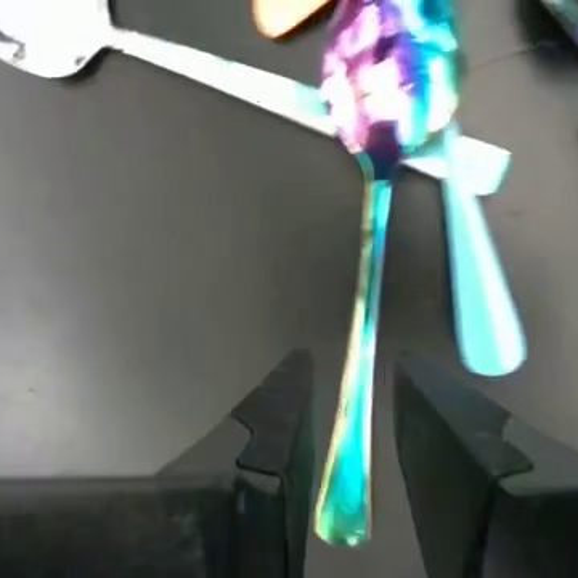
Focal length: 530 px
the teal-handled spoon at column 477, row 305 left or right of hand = right
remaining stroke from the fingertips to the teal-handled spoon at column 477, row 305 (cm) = 5.5
